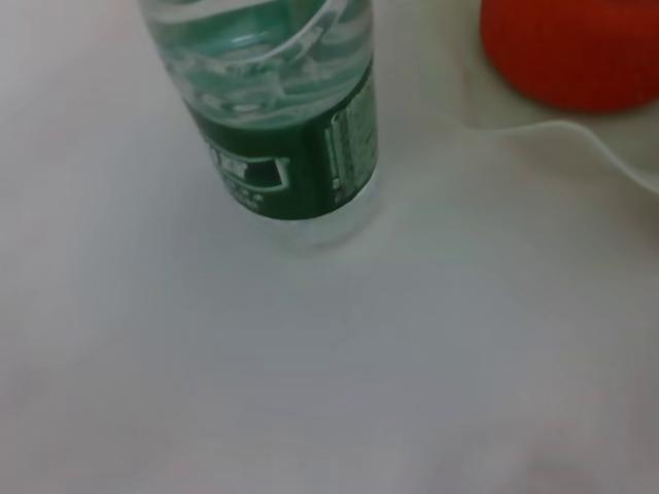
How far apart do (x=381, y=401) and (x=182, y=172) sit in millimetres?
126

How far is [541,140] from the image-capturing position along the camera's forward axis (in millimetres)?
251

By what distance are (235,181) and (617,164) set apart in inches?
5.81

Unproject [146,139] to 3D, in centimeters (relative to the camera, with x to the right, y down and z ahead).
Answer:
(-8.2, -4.7, 27.0)

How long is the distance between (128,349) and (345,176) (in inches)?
4.07

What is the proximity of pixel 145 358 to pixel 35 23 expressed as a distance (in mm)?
188

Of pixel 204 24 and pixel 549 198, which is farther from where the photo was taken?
pixel 549 198

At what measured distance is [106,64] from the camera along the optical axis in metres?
0.29

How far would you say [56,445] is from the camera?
0.22 meters

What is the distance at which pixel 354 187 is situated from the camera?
21.2 cm

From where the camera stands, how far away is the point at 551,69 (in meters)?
0.23

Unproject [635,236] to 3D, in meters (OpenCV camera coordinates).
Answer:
(0.110, -0.005, 0.231)

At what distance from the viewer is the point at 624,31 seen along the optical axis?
21.5 centimetres

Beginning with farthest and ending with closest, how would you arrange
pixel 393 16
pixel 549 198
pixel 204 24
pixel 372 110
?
pixel 393 16
pixel 549 198
pixel 372 110
pixel 204 24

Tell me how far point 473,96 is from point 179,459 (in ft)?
0.60

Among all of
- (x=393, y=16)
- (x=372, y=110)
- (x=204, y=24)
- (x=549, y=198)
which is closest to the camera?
(x=204, y=24)

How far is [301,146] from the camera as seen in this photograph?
0.18 meters

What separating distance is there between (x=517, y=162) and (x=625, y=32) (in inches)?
2.30

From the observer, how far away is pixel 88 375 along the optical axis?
8.94 inches

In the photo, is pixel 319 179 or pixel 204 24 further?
pixel 319 179

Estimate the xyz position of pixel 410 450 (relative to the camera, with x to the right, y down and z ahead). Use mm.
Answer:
(24, 66, 206)

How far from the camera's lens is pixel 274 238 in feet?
0.78
